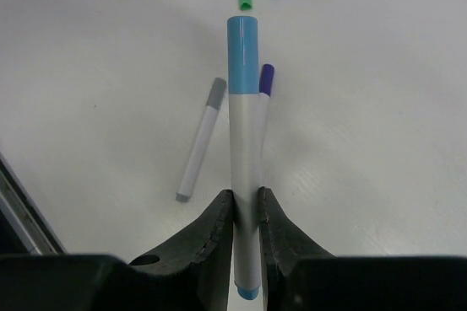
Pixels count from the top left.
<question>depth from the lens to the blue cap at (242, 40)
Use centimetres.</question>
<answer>approx. 13 cm</answer>
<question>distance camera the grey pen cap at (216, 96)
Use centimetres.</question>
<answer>approx. 32 cm</answer>
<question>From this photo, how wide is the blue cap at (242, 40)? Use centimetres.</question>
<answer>approx. 1 cm</answer>
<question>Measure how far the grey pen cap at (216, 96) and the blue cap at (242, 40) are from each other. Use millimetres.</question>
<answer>approx. 193 mm</answer>
